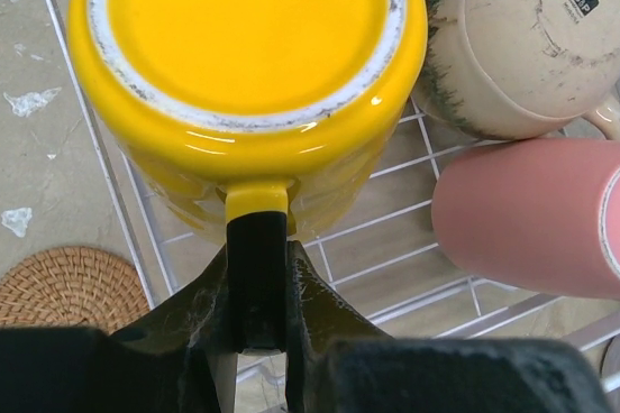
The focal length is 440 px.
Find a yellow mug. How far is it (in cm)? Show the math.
Location: (251, 39)
Edges: (75, 72), (418, 72)
Apparent size = 418 - 75 = 343 px
Actual size ~ 7.3 cm
Distance from the camera = focal length * actual size / apparent size = 440 * 7.3 / 343 = 9.4 cm
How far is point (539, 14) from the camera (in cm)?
18.0
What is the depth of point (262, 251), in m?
0.10
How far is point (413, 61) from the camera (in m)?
0.10
